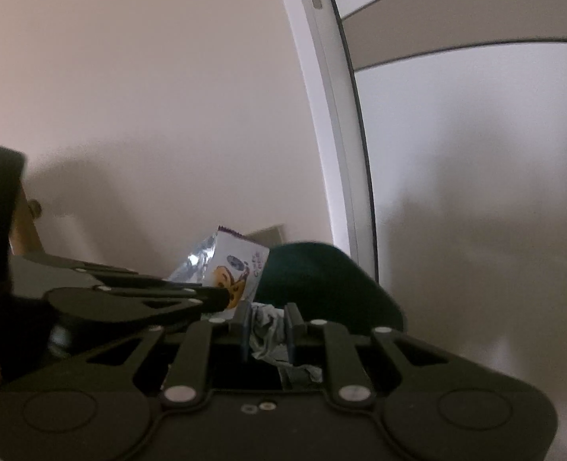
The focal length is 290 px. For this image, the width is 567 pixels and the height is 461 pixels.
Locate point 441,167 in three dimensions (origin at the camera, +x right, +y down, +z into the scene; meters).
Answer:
(0.207, -0.083, 0.344)

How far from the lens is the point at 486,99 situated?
238mm

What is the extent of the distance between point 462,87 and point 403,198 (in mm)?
214

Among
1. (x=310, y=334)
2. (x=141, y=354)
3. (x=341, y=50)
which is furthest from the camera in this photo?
(x=341, y=50)

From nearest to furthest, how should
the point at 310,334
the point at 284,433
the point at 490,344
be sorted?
1. the point at 284,433
2. the point at 310,334
3. the point at 490,344

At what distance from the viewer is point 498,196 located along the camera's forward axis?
267 millimetres

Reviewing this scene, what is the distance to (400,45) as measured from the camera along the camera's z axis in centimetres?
32.0

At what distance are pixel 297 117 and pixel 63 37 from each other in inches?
18.59

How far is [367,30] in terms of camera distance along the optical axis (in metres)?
0.36

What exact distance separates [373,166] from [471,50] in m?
0.29

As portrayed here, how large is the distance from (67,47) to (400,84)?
1.824 feet

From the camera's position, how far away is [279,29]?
45.2cm

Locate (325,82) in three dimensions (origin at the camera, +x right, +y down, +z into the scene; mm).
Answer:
(72, -243, 445)

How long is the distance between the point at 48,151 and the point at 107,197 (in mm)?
151

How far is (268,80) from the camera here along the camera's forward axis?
0.48 m

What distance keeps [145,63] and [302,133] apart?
12.33 inches

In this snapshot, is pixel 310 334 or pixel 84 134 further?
pixel 84 134

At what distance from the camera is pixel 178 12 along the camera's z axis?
40.3 cm

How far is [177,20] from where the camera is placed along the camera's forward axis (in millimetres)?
408

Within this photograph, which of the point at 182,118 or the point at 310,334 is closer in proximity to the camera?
the point at 310,334

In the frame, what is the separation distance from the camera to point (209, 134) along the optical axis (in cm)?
48.3

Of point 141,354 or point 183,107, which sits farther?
point 183,107

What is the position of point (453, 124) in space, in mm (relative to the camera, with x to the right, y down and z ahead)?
(205, -127, 300)
